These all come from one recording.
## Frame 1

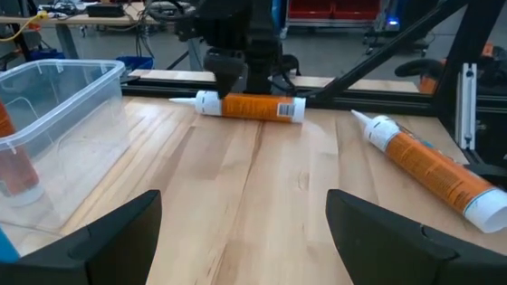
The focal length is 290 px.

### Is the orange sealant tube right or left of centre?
Right

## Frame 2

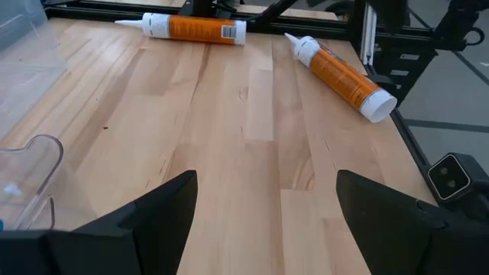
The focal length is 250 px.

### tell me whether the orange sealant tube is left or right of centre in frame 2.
Right

